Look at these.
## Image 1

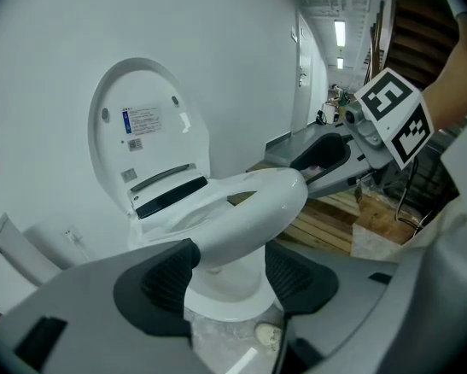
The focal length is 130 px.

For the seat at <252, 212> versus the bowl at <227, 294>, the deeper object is the bowl.
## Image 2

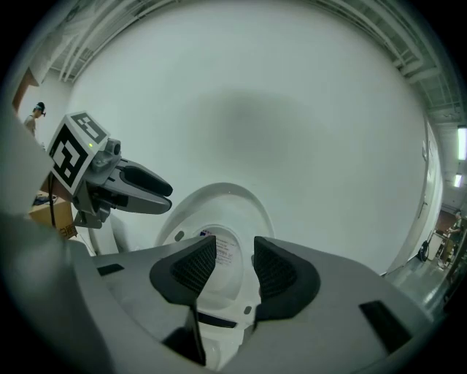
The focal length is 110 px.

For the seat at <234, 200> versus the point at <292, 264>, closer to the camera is the point at <292, 264>.
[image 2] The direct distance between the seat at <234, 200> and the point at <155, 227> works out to 0.426 m.
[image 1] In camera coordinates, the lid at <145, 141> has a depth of 0.400 m.
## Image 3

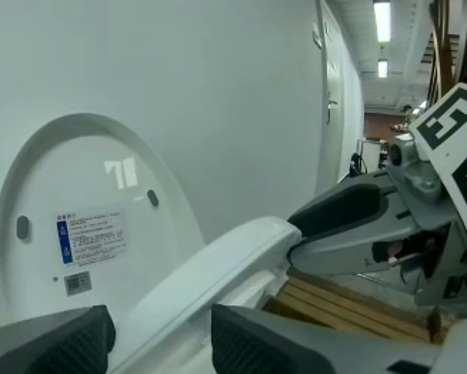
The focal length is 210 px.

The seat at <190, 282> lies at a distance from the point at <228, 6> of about 0.975 m.
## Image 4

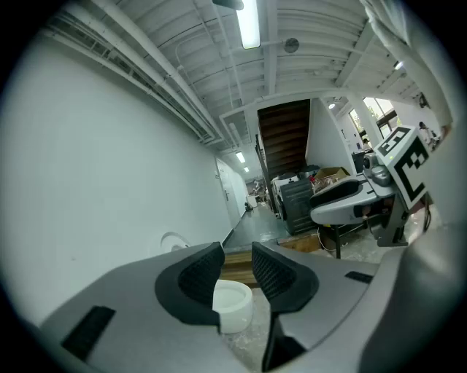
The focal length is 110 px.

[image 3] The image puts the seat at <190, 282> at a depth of 0.095 m.
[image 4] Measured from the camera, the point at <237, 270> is 1.476 m away.
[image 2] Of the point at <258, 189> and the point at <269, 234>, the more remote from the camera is the point at <258, 189>.
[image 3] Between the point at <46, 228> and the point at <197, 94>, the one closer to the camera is the point at <46, 228>.
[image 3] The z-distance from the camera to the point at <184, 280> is 0.095 m.
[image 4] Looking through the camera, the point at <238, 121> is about 2.445 m away.
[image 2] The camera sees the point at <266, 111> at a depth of 0.343 m.
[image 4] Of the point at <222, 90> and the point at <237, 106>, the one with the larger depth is the point at <237, 106>.
